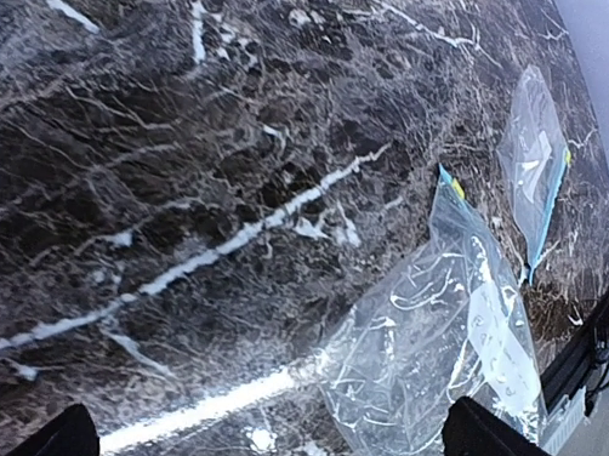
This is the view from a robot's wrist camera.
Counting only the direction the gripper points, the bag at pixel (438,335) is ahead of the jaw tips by 13 cm.
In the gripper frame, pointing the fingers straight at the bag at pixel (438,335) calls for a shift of 11 cm to the right and 9 cm down.
